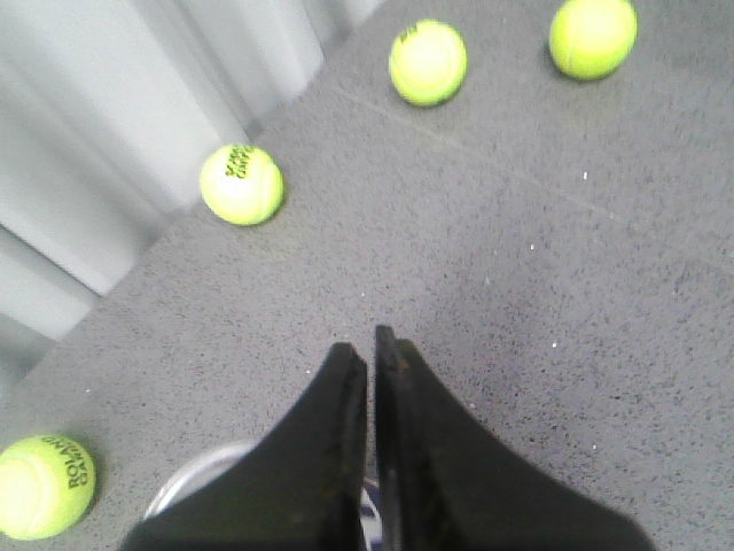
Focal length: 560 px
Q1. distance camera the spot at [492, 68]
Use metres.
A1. about 0.524 m

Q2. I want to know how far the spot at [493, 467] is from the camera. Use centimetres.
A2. about 7.2 cm

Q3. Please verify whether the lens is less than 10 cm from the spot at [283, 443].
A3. yes

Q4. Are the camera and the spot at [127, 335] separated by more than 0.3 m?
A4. yes

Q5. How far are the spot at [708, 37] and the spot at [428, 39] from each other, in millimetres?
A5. about 238 mm

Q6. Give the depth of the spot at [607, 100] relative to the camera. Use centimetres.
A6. about 47.4 cm

